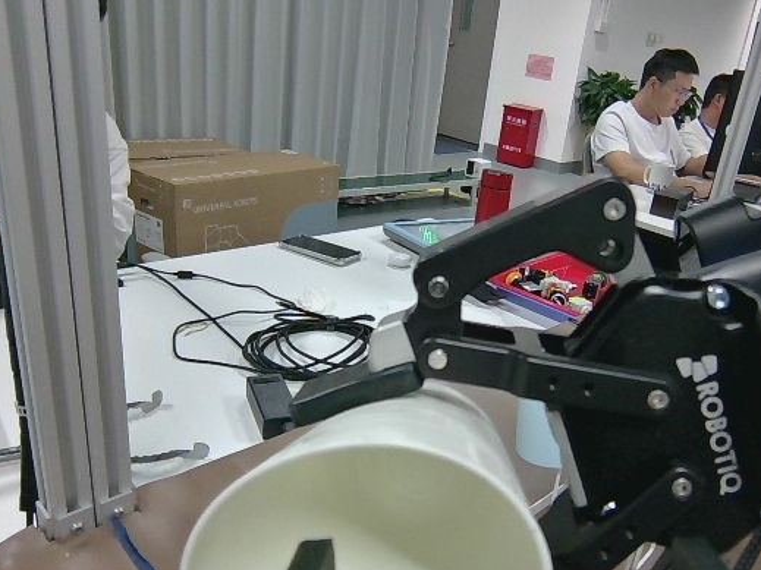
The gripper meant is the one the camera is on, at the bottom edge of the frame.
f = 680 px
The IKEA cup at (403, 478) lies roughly 3 centimeters from the fingertips.
